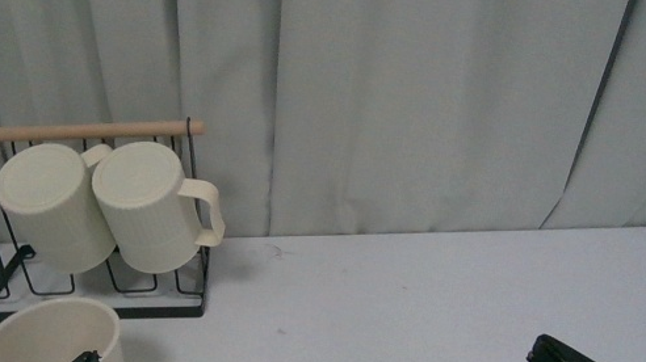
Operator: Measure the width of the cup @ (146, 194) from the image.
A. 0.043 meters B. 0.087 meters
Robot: B.
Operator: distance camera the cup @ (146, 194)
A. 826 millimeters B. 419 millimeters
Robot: B.
